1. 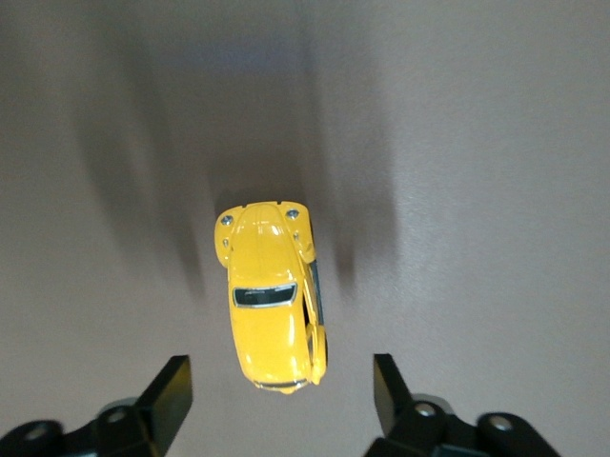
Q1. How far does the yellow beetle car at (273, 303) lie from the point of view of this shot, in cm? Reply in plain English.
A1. Its depth is about 15.5 cm.

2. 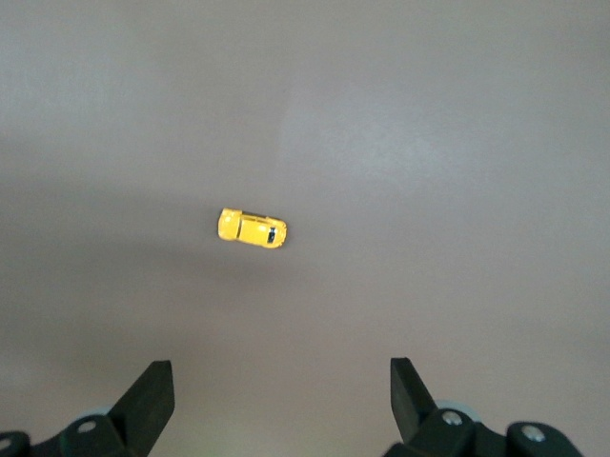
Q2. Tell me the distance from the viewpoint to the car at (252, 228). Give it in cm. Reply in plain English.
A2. 54.7 cm.

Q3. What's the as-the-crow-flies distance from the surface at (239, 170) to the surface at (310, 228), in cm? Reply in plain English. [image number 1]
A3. The distance is about 4.8 cm.

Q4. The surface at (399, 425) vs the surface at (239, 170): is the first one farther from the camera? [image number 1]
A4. nope

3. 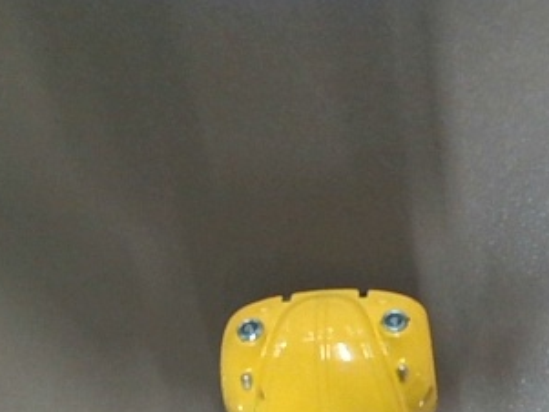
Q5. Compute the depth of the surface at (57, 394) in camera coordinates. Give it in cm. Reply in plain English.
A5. 18.9 cm from the camera.

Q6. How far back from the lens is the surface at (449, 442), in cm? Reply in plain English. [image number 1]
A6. Estimated at 10.0 cm.

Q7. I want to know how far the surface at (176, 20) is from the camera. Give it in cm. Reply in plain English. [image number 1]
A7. It's about 16.8 cm away.

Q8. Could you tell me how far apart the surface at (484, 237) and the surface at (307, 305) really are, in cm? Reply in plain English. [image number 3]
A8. They're about 4.6 cm apart.

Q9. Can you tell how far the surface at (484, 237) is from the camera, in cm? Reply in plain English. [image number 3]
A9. It's 15.9 cm away.

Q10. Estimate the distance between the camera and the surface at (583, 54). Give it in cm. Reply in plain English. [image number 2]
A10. It's 54.1 cm away.

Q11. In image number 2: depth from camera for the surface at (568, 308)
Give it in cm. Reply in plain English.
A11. Estimated at 59.9 cm.

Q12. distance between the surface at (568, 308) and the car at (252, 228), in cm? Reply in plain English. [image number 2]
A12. Around 52.9 cm.

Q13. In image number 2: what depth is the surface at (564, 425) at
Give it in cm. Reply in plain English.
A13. Its depth is about 63.0 cm.

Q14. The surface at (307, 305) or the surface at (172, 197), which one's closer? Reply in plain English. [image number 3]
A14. The surface at (307, 305) is closest.

